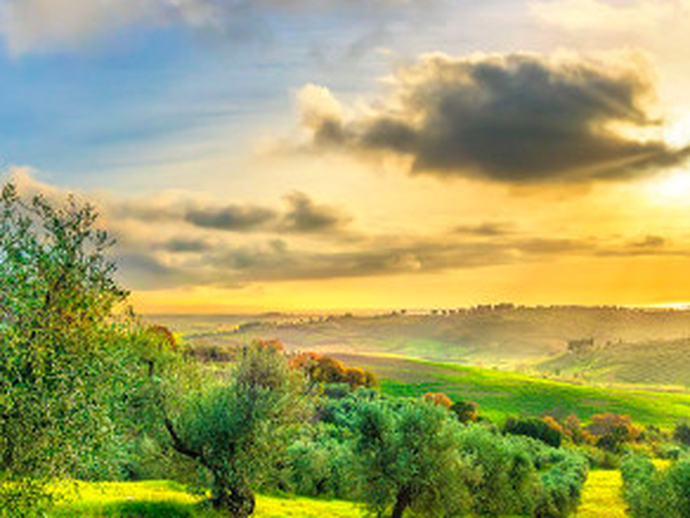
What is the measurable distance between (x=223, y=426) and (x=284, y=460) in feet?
19.8

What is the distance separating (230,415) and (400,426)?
27898 millimetres

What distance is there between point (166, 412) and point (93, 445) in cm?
1811

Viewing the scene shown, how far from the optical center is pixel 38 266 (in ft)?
77.3

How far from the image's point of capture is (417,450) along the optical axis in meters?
63.3

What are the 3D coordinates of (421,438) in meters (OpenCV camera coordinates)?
(7.30, 18.93, 63.59)

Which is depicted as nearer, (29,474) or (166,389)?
(29,474)

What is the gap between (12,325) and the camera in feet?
72.9

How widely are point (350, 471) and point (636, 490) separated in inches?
1810

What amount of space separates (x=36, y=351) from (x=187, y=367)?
89.1 ft

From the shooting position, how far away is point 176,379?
44.2 metres

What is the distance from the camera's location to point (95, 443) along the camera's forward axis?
24338 millimetres

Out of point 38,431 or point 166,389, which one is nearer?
point 38,431

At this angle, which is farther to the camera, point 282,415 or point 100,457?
point 282,415

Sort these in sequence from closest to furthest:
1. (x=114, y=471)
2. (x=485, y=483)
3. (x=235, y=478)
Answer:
1. (x=114, y=471)
2. (x=235, y=478)
3. (x=485, y=483)

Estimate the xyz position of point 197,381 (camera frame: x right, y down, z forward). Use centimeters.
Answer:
(-1265, 1038, 4755)

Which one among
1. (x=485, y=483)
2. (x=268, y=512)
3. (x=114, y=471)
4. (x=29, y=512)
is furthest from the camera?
(x=485, y=483)

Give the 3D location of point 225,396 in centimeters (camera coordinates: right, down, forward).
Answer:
(-939, 1053, 4365)

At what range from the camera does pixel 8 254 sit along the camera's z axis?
890 inches

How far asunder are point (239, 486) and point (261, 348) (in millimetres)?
13578

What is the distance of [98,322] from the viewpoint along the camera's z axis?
83.2ft

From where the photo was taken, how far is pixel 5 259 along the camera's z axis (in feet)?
73.9

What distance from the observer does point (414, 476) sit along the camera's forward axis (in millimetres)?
61467
